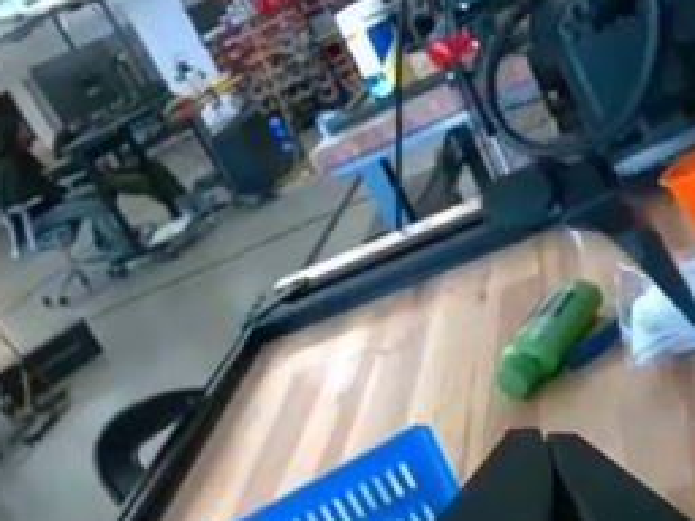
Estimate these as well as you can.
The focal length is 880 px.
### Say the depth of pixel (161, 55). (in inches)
About 202.6 inches.

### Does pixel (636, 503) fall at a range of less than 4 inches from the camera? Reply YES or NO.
YES.

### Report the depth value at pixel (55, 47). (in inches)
About 199.6 inches.

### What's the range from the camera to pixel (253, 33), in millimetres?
About 5134 millimetres.

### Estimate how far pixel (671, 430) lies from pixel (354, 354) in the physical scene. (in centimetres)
About 34.6 centimetres.

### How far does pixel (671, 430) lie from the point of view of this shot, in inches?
About 16.2 inches.

